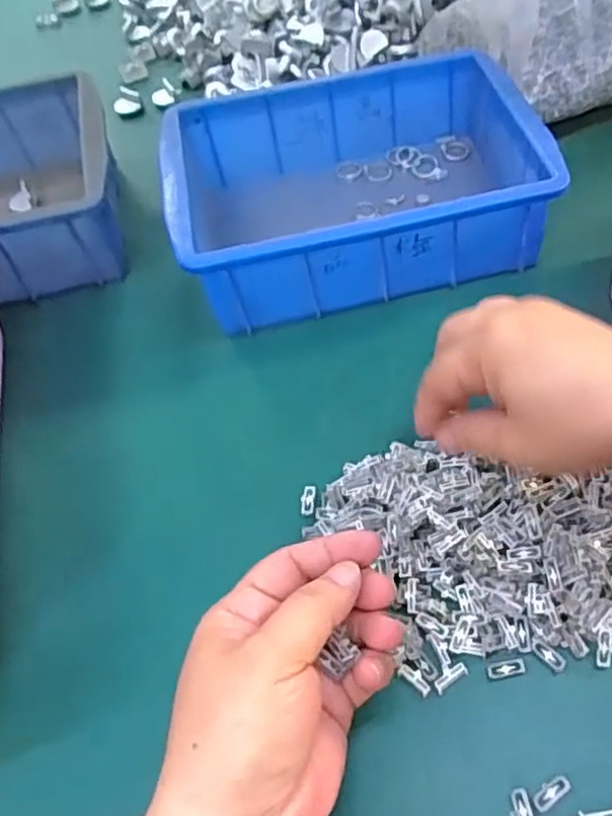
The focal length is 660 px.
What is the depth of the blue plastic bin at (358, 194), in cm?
46.5
